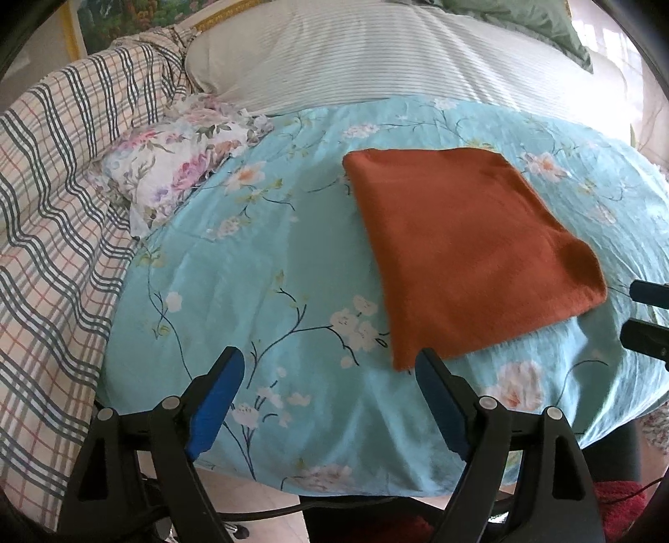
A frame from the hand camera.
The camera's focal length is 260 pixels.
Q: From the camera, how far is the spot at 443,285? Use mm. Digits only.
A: 210
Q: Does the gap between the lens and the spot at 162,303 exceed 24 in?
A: No.
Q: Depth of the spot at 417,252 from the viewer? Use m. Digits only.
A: 0.233
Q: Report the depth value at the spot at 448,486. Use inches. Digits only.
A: 5.8
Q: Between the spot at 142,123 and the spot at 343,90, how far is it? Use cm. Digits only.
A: 50.0
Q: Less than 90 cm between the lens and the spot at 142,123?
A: Yes.
